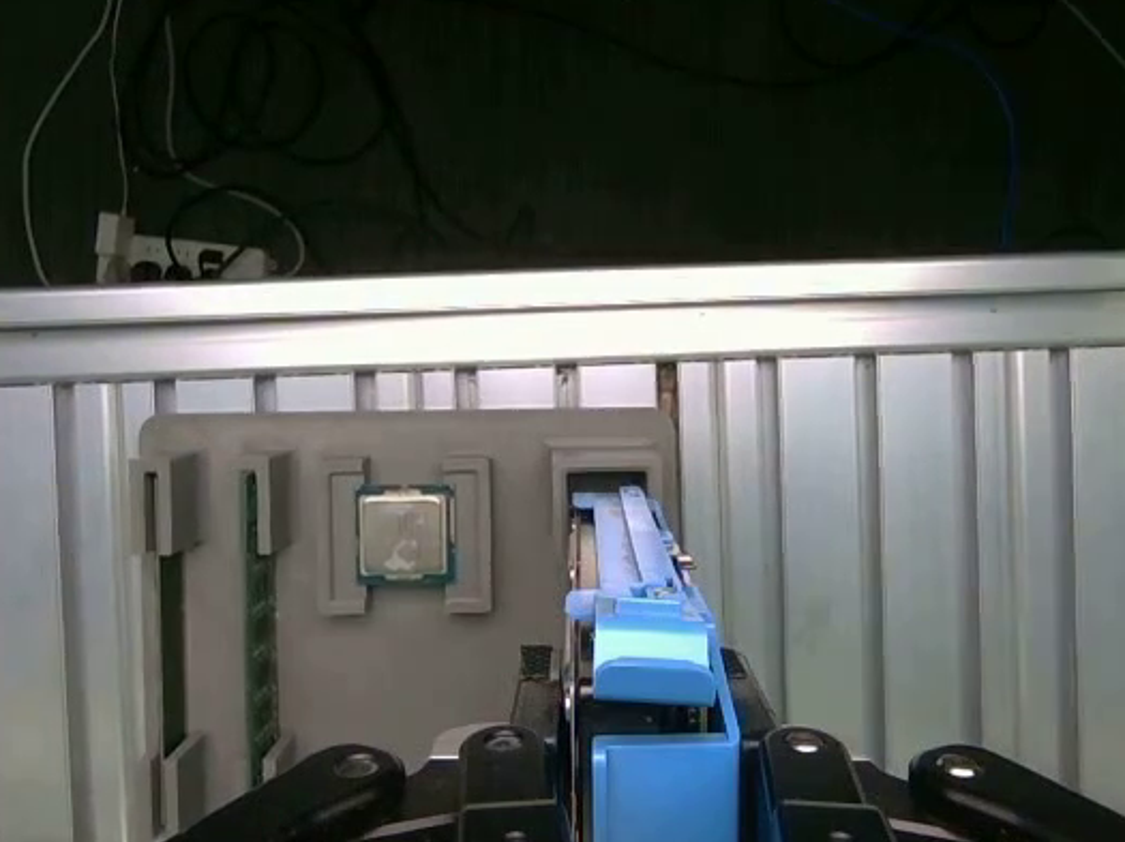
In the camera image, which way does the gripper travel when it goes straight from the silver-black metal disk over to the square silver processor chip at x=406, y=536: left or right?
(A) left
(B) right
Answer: (A)
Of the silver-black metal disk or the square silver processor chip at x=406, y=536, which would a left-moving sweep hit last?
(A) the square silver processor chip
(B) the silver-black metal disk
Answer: (A)
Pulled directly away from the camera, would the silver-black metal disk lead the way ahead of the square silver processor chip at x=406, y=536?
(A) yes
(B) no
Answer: (B)
